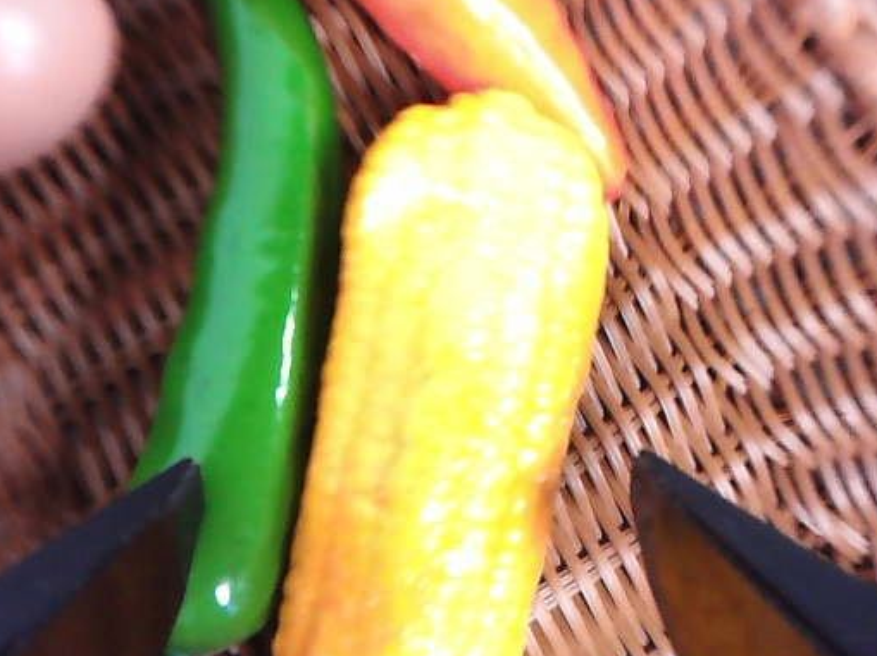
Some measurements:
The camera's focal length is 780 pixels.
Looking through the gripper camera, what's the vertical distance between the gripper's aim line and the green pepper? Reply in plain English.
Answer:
Moving 1.9 cm up aligns it.
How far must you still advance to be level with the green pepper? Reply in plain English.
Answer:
2.4 cm along the approach axis.
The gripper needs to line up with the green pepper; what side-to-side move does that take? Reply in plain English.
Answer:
My estimate is 2.9 cm to the left.
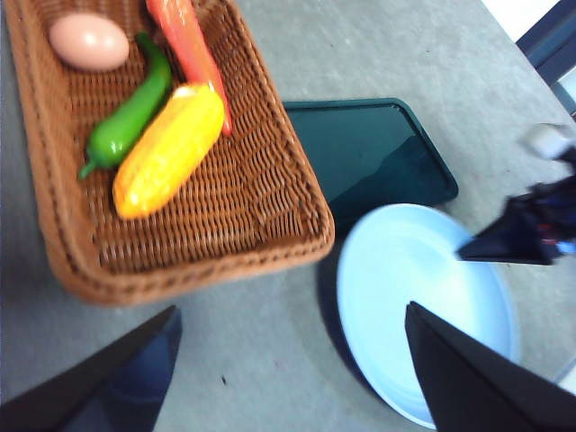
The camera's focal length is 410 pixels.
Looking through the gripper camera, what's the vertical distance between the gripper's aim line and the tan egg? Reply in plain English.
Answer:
Moving 8.7 cm up aligns it.
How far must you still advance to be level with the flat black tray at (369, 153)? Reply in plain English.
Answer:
38.8 cm along the approach axis.
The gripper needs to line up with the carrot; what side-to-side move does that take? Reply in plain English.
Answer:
My estimate is 9.2 cm to the left.
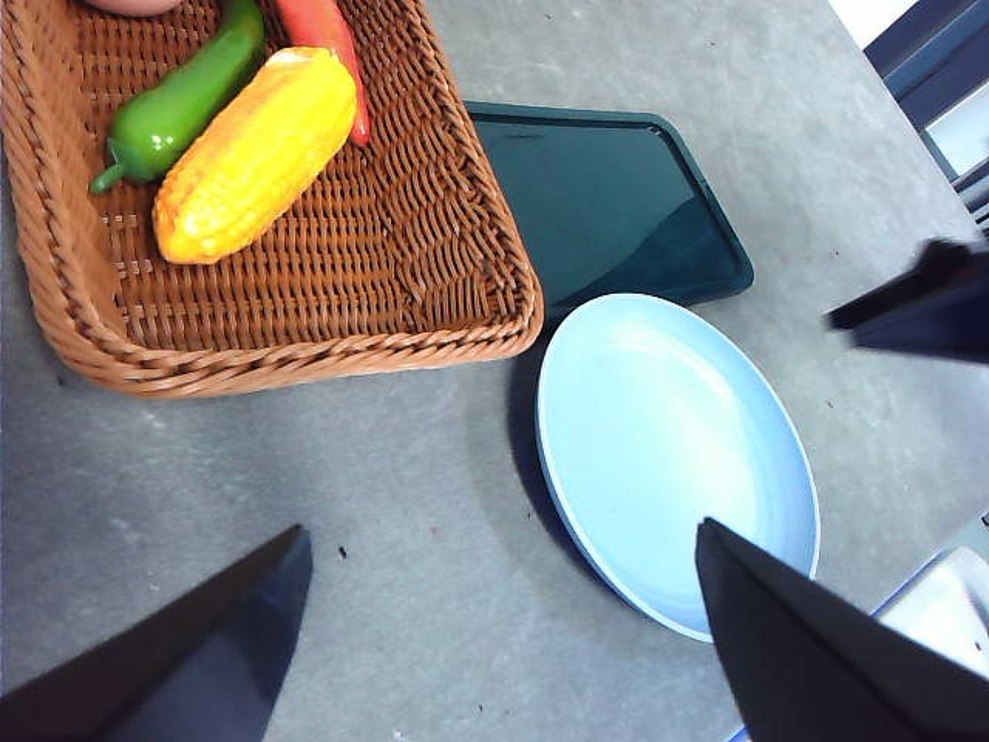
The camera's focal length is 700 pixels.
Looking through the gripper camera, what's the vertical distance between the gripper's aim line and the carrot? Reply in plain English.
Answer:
Moving 11.2 cm up aligns it.
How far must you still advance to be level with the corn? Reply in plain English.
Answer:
20.1 cm along the approach axis.
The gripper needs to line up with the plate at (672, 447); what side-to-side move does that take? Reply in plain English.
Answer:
My estimate is 9.7 cm to the right.
